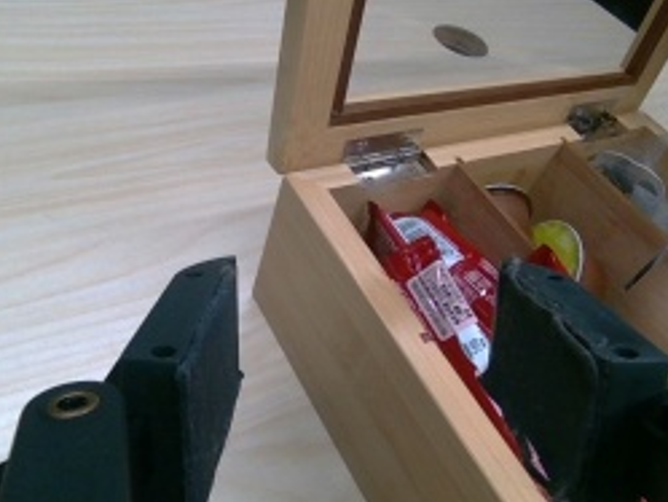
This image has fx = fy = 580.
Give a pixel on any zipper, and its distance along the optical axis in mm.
No zipper in this image

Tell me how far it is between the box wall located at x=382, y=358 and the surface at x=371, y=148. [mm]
90

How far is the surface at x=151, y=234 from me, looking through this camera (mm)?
276

